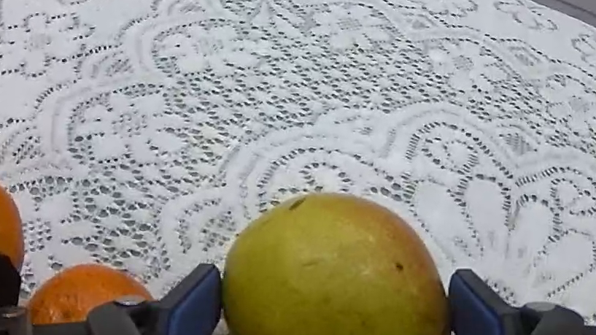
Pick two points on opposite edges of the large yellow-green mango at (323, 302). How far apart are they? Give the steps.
Actual size ~ 5.7 cm
Opposite edges: (223, 305), (447, 299)
Size in pixels = sqrt((447 - 223)**2 + (305 - 299)**2) = 224 px
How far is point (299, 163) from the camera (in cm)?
24.4
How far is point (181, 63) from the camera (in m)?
0.281
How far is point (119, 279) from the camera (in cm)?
14.5
